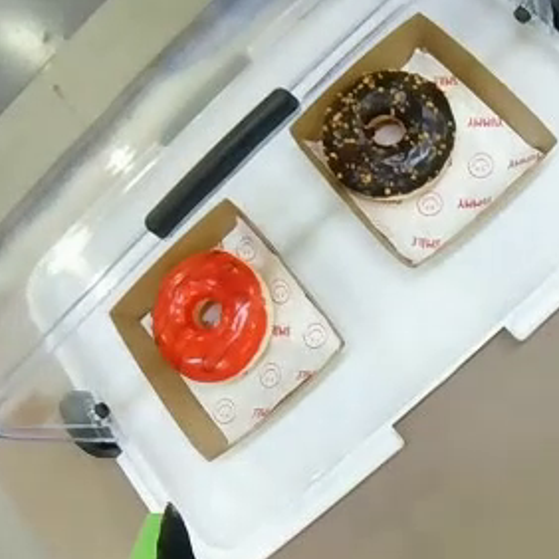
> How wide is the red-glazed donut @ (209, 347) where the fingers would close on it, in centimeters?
8.6 centimeters.
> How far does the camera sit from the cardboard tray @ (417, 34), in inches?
19.4 inches.
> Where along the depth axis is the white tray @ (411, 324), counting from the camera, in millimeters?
479 millimeters.
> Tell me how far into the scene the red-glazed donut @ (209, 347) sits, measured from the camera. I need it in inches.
19.4 inches.
